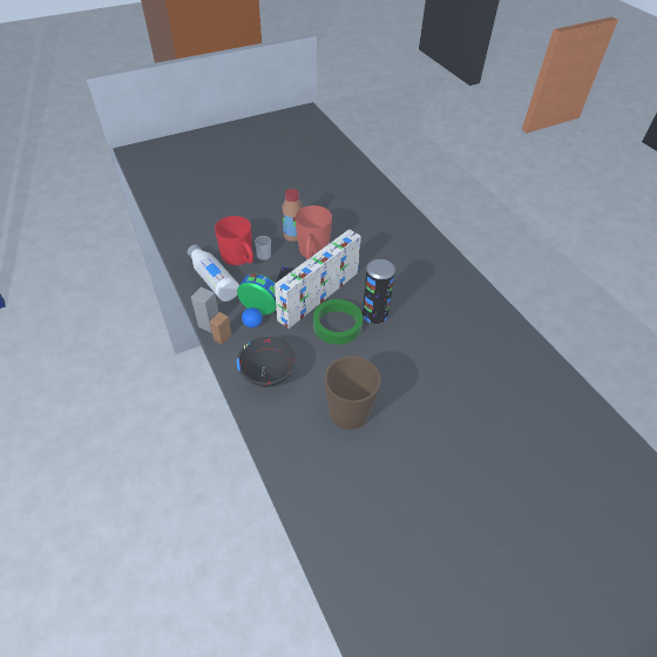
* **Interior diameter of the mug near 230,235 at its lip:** 73 millimetres
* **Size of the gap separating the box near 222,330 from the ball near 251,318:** 29 millimetres
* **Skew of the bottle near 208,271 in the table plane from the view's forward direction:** 38°
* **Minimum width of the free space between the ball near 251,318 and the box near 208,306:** 44 millimetres
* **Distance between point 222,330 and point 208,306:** 51 millimetres
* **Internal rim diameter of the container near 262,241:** 31 millimetres
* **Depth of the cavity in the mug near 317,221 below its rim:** 88 millimetres
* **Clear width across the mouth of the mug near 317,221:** 77 millimetres
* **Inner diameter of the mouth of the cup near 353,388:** 84 millimetres
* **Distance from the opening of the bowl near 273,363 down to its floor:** 48 millimetres
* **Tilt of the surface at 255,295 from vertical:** 0°
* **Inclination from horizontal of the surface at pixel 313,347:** 0°
